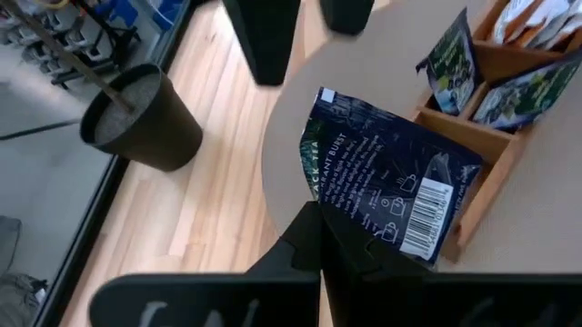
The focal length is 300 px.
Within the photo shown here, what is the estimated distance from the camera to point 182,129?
1.171ft

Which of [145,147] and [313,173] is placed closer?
[313,173]

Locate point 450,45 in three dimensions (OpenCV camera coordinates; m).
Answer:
(0.118, -0.090, 0.219)

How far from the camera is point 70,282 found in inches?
13.85

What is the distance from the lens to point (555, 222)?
0.660ft

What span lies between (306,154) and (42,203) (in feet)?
9.176

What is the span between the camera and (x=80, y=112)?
8.649 feet

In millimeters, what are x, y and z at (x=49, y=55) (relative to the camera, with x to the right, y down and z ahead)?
(-2210, -1001, 2637)

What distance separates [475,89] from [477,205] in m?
0.131

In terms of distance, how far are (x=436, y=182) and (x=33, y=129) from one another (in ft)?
12.476

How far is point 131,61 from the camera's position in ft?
8.824

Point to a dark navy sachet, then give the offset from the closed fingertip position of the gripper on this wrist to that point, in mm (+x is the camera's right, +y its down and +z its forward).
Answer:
[382,196], offset (23, -8, 0)

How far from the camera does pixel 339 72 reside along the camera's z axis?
35.6 cm

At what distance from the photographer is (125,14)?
283.8 cm

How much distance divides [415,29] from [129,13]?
11.050ft

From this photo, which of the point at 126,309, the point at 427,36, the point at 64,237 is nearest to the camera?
the point at 126,309

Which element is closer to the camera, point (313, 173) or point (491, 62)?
point (313, 173)

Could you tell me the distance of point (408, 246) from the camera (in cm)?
11.3
